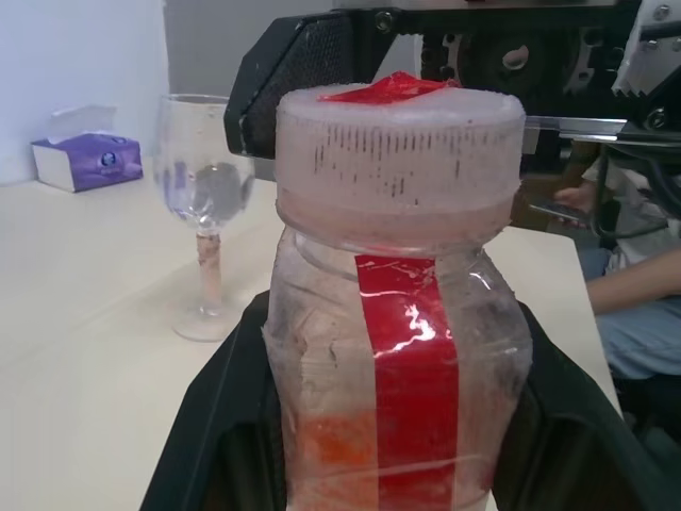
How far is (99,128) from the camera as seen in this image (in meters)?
0.64

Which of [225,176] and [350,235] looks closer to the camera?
[350,235]

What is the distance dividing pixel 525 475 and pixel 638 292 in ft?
3.32

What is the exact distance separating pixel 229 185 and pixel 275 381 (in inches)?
9.72

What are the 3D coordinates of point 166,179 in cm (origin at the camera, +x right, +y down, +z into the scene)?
(-11.3, -5.0, 27.4)

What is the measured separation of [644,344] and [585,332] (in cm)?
68.0

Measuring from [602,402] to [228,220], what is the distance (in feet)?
0.92

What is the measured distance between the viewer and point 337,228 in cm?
6.1

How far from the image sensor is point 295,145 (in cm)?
6.0

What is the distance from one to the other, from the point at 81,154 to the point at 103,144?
0.126ft

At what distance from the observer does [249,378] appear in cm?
6.5

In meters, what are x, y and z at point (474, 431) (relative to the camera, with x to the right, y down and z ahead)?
(0.020, 0.026, 0.061)

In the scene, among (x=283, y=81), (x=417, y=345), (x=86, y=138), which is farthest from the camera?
(x=86, y=138)

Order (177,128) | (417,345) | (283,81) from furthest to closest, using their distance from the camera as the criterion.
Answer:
(177,128)
(283,81)
(417,345)

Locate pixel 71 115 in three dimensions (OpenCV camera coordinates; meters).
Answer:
(-0.386, -0.203, 0.598)

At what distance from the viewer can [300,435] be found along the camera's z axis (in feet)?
0.21

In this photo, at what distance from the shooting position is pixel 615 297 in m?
0.90

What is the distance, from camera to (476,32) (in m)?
0.12

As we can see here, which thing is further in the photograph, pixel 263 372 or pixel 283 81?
pixel 283 81

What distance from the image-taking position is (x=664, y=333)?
871mm

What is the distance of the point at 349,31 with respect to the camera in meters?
0.11

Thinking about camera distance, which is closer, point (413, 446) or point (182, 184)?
point (413, 446)

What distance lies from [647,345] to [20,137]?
47.36 inches
